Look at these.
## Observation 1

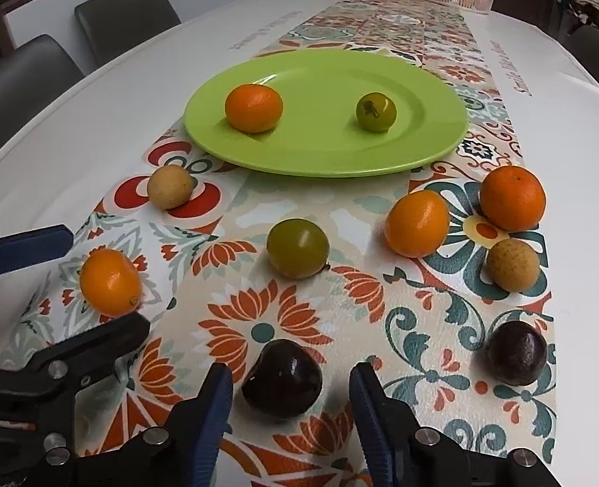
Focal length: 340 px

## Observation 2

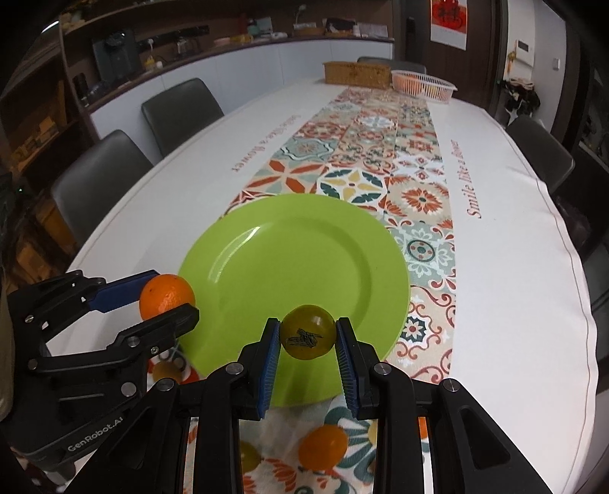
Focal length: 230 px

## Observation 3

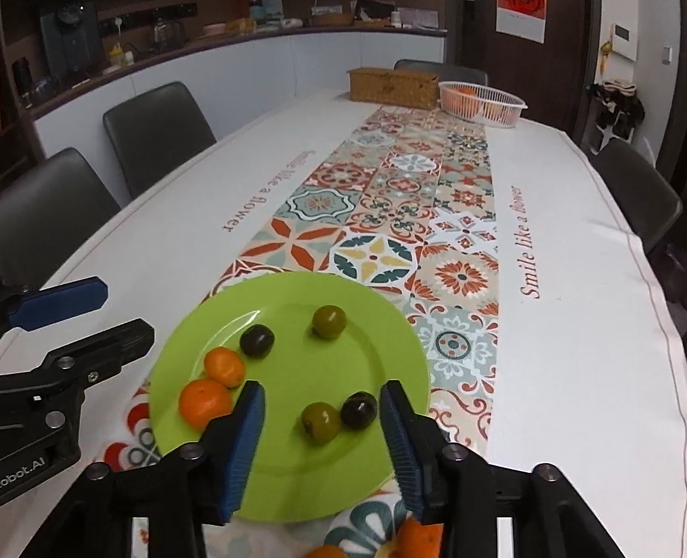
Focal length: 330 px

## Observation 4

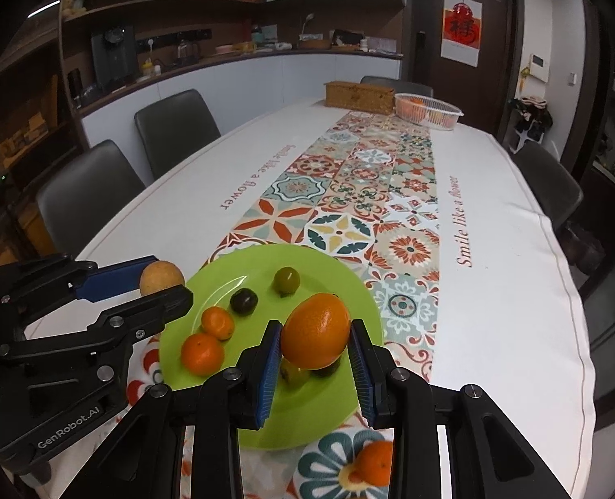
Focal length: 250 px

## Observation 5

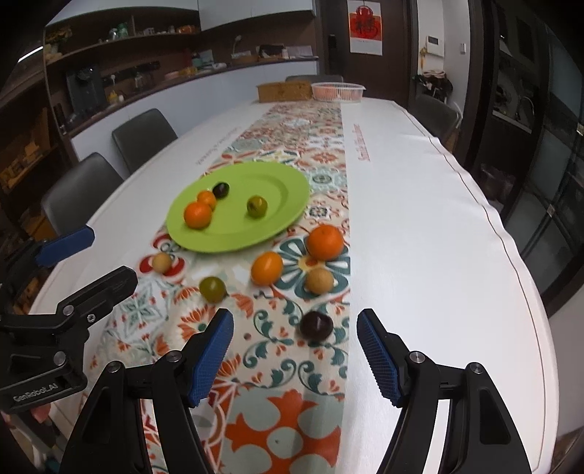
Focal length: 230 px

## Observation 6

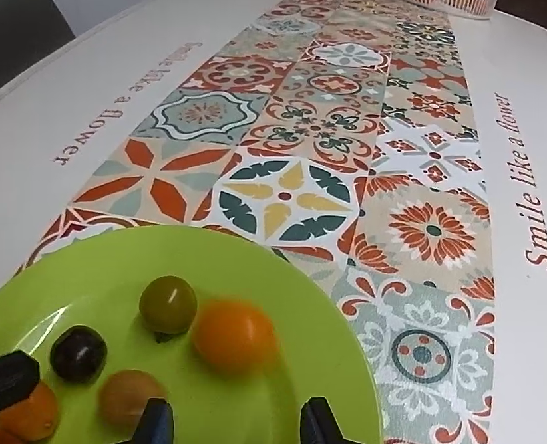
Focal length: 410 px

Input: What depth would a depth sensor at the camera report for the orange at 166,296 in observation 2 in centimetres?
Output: around 12.2 cm
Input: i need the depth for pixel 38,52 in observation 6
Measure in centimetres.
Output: around 87.9 cm
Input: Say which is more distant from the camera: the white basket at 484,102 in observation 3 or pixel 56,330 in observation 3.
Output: the white basket at 484,102 in observation 3
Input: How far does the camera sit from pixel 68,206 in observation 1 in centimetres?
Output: around 21.6 cm
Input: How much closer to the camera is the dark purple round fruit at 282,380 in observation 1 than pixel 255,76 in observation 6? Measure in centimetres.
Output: 30.3 cm
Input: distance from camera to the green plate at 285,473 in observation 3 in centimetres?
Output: around 19.2 cm
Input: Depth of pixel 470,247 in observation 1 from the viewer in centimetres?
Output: around 17.1 cm
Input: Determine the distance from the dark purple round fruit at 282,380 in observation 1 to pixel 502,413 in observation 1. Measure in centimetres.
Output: around 9.6 cm
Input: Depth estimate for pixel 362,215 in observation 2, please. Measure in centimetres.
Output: around 24.0 cm
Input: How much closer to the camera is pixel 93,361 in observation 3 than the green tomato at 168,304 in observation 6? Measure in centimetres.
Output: 8.2 cm
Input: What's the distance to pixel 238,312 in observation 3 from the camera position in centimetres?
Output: around 29.0 cm
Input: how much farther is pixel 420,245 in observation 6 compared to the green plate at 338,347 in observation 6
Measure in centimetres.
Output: around 7.1 cm
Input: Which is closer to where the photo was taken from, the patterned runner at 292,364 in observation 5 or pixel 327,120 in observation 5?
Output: the patterned runner at 292,364 in observation 5
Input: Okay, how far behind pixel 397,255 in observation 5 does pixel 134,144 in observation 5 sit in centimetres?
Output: around 58.0 cm
